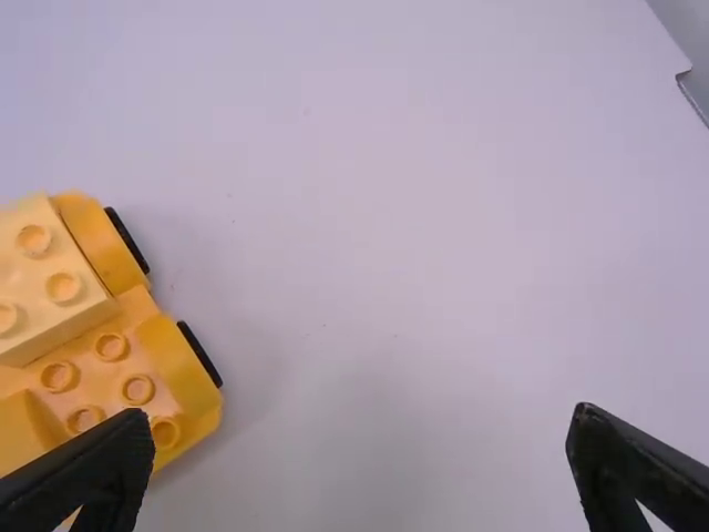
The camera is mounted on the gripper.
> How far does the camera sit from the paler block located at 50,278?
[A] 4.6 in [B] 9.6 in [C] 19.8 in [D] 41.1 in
[A] 4.6 in
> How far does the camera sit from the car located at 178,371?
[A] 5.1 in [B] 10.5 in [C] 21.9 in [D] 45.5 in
[A] 5.1 in
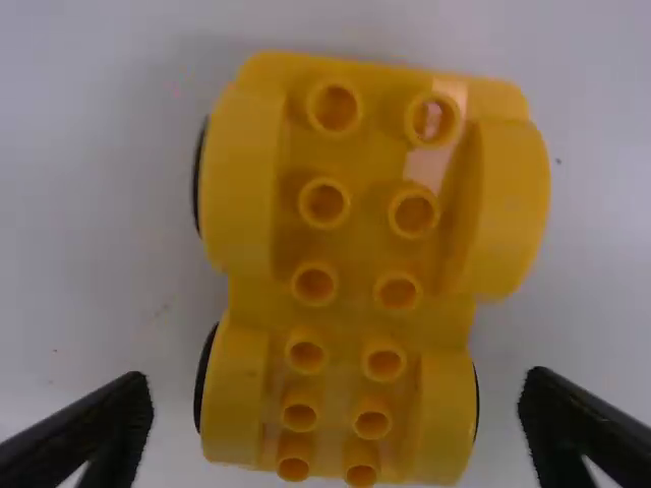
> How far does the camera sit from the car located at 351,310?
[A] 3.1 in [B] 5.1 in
[A] 3.1 in
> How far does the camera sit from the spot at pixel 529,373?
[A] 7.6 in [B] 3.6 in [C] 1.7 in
[B] 3.6 in
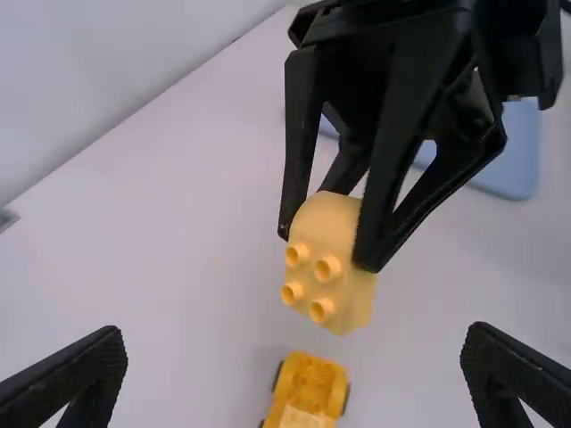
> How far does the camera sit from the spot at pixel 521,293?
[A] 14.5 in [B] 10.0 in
[A] 14.5 in
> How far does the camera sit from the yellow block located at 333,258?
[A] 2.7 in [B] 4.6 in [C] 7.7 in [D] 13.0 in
[B] 4.6 in
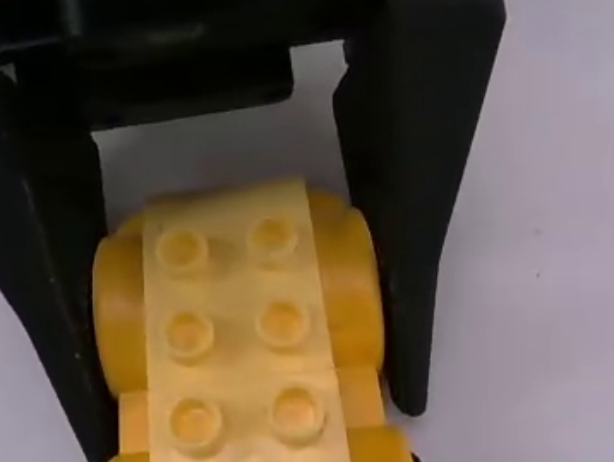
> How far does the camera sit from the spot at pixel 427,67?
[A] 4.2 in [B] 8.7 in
[A] 4.2 in
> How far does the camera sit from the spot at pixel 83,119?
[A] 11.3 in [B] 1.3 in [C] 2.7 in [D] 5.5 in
[D] 5.5 in
